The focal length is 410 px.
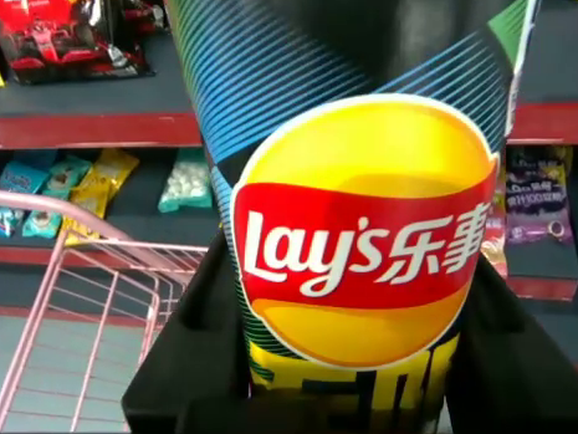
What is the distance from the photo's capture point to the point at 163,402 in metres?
0.06

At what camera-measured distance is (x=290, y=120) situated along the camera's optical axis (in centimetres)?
4.7

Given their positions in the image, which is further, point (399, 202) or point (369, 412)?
point (369, 412)

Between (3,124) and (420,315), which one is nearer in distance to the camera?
(420,315)

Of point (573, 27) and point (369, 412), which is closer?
point (369, 412)

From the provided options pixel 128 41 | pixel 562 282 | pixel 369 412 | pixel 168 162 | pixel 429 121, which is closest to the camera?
pixel 429 121

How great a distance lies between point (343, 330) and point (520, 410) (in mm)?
29

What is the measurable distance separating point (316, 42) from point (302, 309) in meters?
0.04

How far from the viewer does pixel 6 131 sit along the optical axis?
0.55m

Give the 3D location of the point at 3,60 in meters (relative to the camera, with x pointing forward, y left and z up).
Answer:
(0.587, 0.400, 0.219)

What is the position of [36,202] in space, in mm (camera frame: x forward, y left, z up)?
(543, 328, 19)

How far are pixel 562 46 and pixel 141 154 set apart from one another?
2.841ft

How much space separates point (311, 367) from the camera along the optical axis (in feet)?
0.22

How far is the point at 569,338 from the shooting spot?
3.115 ft

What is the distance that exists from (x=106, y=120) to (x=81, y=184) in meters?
0.57

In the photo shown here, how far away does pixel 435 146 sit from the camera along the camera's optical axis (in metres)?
0.05

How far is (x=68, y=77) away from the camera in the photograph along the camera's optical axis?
524 mm

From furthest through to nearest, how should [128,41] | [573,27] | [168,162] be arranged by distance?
1. [168,162]
2. [128,41]
3. [573,27]

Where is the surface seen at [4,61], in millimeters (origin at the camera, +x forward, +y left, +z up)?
(587, 398, 218)

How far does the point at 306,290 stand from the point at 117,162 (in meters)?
1.03

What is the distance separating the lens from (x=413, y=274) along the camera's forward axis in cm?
5.6

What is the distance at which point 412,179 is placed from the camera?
1.94 inches

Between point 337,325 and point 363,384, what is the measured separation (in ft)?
0.05
